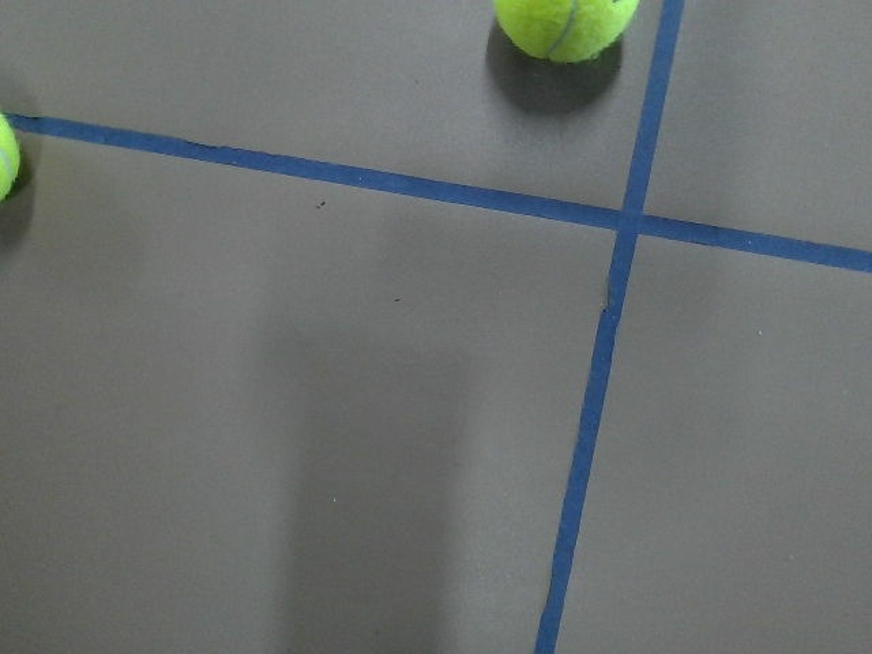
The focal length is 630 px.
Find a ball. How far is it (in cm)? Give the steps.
Position in the image: (555, 30)
Opposite edges: (503, 31), (623, 31)
Apparent size = 623 - 503 = 120 px
Physical size ≈ 5.4 cm
Distance = focal length * physical size / apparent size = 630 * 5.4 / 120 = 28.4 cm
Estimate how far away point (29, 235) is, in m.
0.355
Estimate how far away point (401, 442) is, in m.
0.333
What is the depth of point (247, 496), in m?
0.343
